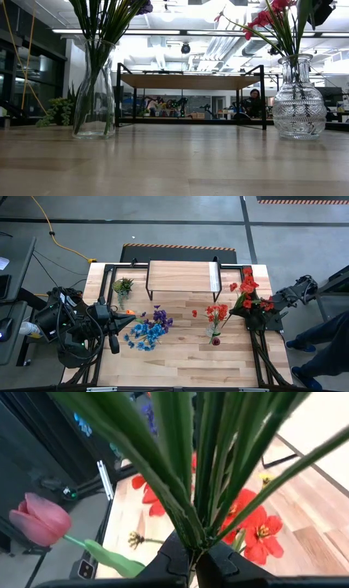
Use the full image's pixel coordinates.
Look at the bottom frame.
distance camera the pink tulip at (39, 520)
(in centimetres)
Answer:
approximately 17.3 cm
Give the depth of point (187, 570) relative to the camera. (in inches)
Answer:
approximately 2.4 in
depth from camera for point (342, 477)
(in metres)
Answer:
approximately 0.261 m
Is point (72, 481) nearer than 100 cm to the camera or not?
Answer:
nope
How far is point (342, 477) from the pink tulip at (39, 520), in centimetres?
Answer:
approximately 33.8 cm
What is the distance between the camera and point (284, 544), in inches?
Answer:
approximately 14.9 in
